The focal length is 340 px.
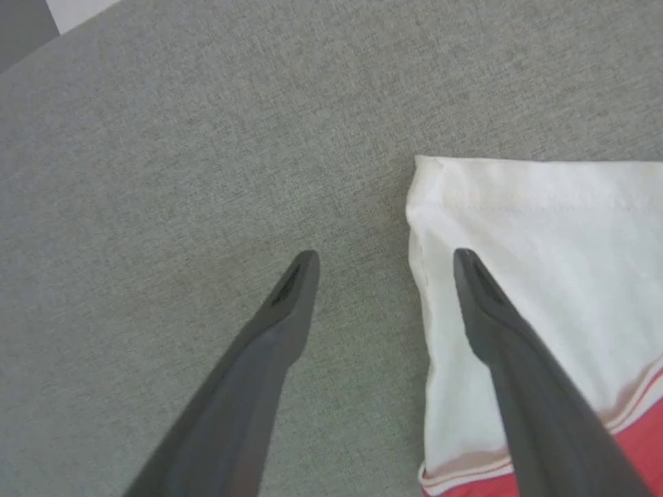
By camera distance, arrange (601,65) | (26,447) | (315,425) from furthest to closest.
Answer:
(26,447) → (315,425) → (601,65)

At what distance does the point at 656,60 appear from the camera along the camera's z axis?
107mm

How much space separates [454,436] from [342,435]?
0.049m

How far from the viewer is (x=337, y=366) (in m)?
0.147

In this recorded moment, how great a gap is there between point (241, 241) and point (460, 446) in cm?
12.6

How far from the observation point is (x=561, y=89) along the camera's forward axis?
4.53 inches

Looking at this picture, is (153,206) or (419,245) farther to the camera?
(153,206)

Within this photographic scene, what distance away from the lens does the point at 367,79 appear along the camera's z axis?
13.0cm

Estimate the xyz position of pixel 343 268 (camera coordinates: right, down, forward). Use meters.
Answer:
(0.005, 0.008, 0.140)

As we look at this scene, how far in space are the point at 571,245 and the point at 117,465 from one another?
9.43 inches

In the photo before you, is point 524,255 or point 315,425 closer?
point 524,255

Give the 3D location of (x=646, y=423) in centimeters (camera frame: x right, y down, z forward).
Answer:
(13.3, 7.6, 12.5)

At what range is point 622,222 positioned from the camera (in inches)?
4.55

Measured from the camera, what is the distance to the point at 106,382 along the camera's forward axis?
17.3 centimetres

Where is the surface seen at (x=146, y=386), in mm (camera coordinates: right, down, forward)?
(-87, 65, 169)

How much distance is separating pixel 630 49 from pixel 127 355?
250 mm

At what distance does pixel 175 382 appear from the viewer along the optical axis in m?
0.165

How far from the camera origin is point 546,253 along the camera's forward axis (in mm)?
122

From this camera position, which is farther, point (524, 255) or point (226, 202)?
point (226, 202)

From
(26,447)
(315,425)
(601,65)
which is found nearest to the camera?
(601,65)

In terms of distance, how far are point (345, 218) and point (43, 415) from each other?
7.54 inches

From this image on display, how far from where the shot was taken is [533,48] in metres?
0.116

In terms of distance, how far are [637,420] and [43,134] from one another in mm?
294
